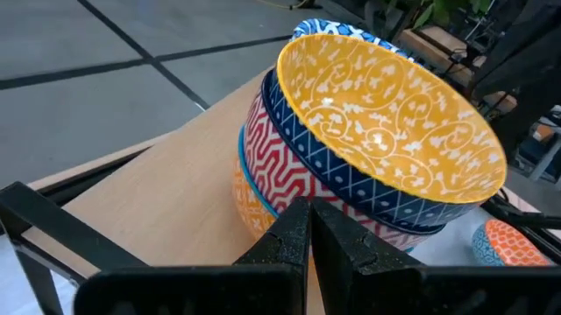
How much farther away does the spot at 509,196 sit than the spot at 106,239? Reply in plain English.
Close to 0.570m.
